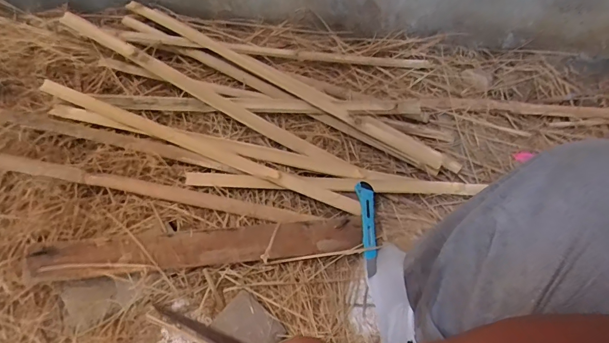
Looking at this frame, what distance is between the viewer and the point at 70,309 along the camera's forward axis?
65.8 centimetres

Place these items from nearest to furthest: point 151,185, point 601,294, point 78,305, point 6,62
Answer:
1. point 601,294
2. point 78,305
3. point 151,185
4. point 6,62

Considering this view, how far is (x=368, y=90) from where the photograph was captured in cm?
92.7

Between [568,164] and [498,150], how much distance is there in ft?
1.69

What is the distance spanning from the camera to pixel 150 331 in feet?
2.28

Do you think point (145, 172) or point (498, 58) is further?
point (498, 58)

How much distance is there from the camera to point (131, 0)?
0.92 m

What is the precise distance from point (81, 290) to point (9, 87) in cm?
53.4

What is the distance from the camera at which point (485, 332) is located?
0.32 metres

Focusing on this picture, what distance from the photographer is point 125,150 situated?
785 millimetres

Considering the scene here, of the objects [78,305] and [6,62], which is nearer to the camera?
[78,305]

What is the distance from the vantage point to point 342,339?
688 mm

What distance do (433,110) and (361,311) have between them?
46.6 centimetres

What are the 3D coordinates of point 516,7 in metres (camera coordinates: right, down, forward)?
(0.462, -0.357, 0.859)

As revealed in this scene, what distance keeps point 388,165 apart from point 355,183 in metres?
0.12

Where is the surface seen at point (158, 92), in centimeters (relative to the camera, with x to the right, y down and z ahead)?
(-32.4, -17.5, 87.4)

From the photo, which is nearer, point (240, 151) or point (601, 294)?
point (601, 294)

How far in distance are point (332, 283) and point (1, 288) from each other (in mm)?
559

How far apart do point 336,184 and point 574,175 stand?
1.433ft

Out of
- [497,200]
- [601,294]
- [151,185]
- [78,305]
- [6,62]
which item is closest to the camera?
[601,294]

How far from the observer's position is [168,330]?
695mm

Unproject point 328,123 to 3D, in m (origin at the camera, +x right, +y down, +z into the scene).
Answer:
(0.051, -0.104, 0.848)

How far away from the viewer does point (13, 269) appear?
2.225 ft
